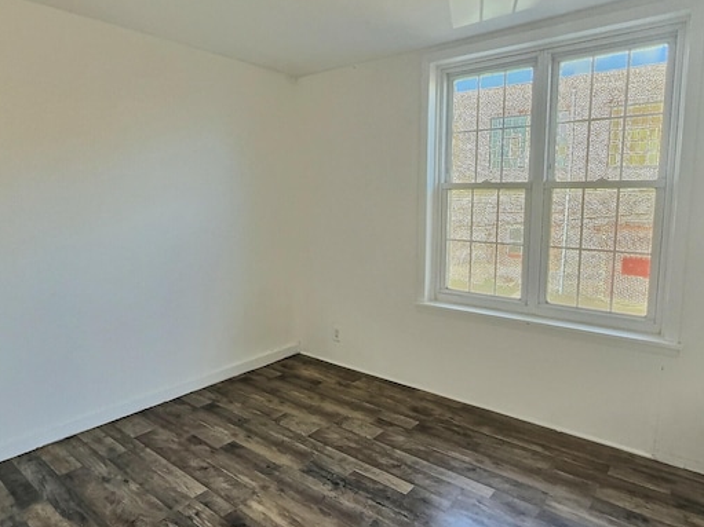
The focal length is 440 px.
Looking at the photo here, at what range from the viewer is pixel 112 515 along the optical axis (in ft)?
6.70

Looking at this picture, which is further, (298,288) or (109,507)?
(298,288)

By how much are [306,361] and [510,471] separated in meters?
2.09

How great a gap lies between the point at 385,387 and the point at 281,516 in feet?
4.97

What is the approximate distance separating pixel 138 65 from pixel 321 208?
170 centimetres

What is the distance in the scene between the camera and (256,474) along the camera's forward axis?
2346 mm

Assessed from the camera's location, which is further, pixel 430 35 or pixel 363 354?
pixel 363 354

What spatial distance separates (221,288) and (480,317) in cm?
199

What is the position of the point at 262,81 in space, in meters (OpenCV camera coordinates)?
(-0.73, -1.50, 3.57)

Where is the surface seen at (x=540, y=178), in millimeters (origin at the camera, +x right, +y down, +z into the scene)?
(1207, -547, 2740)

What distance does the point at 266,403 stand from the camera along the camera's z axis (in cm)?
315

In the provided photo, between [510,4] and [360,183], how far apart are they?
1.64m

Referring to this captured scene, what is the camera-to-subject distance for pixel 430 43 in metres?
2.94

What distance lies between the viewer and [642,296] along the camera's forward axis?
2.47 m

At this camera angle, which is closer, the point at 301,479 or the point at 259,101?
the point at 301,479

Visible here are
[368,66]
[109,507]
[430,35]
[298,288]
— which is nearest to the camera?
[109,507]

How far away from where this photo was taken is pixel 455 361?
3156 millimetres

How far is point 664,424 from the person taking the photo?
7.78 ft

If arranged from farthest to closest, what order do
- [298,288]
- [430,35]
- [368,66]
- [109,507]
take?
[298,288] > [368,66] > [430,35] > [109,507]

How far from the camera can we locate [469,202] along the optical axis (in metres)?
3.12

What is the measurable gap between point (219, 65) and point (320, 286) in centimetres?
196

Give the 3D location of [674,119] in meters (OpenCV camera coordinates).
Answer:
(1.73, -0.78, 2.27)

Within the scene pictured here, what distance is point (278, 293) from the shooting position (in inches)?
157
